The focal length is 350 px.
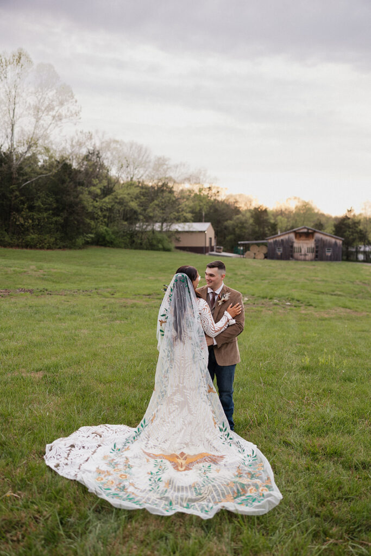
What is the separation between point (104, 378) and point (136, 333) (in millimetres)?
3586

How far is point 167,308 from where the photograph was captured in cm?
427

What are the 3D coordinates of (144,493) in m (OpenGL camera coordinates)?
(-0.38, -1.99, -3.26)

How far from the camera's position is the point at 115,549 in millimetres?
2703

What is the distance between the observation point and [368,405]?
5.41 m

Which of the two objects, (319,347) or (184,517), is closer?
(184,517)

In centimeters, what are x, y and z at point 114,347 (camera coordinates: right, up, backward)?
(-166, -163, -830)

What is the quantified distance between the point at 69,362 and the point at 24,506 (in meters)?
3.96

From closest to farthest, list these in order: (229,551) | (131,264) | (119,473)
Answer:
(229,551) < (119,473) < (131,264)

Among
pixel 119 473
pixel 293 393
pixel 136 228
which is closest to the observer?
pixel 119 473

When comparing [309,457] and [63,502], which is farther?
[309,457]

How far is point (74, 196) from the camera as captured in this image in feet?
125

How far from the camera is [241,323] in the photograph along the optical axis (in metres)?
4.49

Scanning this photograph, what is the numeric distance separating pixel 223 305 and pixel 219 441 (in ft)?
5.25

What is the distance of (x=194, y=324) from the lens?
415 centimetres

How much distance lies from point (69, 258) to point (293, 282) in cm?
1897

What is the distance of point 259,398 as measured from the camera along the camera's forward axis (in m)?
5.66

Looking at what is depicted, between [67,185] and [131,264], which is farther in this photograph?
[67,185]

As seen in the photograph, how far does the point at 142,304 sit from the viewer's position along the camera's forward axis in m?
14.6

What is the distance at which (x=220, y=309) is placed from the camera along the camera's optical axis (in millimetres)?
4562

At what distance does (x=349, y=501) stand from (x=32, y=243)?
3616 centimetres

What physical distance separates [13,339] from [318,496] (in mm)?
7462

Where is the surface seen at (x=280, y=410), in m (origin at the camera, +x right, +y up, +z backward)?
(1.42, -1.98, -5.29)
